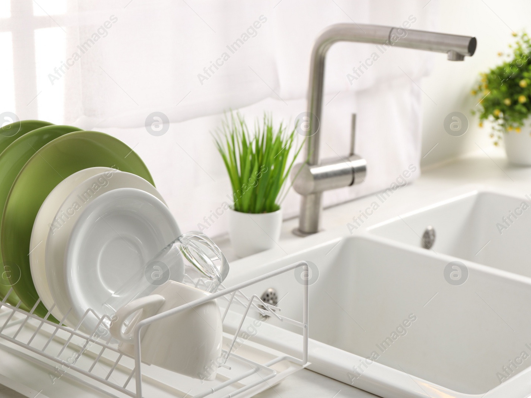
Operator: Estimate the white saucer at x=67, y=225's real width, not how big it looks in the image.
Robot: Around 17.9 cm across.
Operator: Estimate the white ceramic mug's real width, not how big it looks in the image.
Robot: Around 12.1 cm across.
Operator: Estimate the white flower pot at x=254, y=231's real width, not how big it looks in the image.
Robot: Around 9.0 cm across.
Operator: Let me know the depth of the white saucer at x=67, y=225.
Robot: About 113.1 cm.
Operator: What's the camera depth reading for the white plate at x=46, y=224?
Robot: 115.2 cm.
